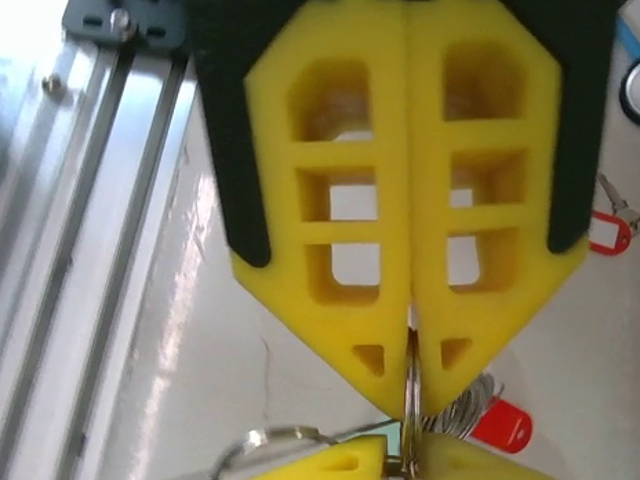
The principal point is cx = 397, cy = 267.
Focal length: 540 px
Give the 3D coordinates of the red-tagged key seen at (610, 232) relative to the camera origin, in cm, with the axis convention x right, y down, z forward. (11.8, -1.9, 29.9)
